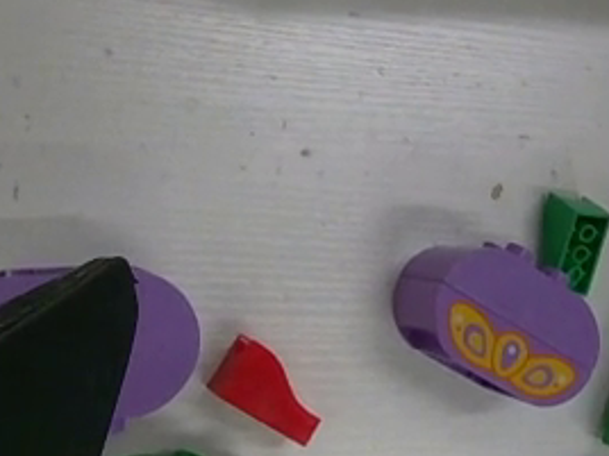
1. Up or down in the image: which way must the purple rounded lego near (503,321) move to reach the small green lego near (573,223)?
Up.
2. For grasp planning: is the width of the purple rounded lego near (503,321) more than 0.02 meters? Reply YES or NO.
YES.
3. Would the purple rounded lego near (503,321) need to be nudged right or left to be horizontally centred in the image?
Left.
